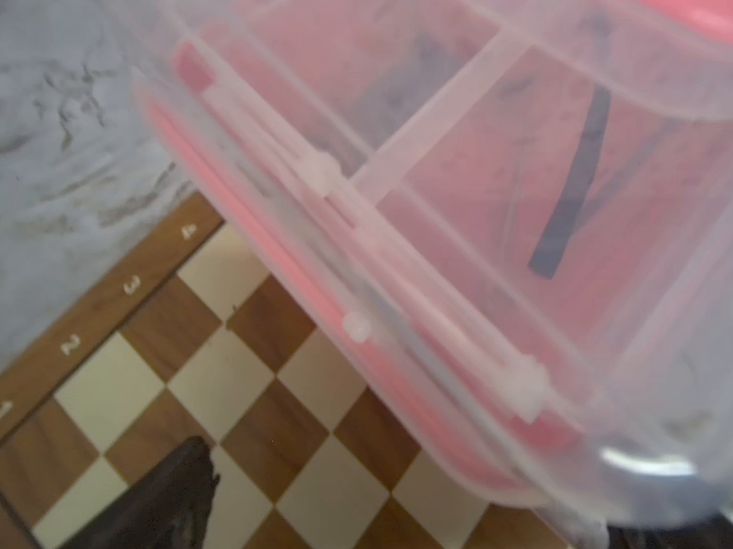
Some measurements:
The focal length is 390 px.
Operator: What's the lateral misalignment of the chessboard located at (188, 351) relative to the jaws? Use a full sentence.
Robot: The TCP must translate sideways to align with the chessboard, by 0.075 metres left.
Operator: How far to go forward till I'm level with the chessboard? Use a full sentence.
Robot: The axial distance from the jaws to the chessboard is 0.040 metres.
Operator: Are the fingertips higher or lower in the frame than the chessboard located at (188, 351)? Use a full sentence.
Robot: In the frame, the fingertips appear lower than the chessboard located at (188, 351).
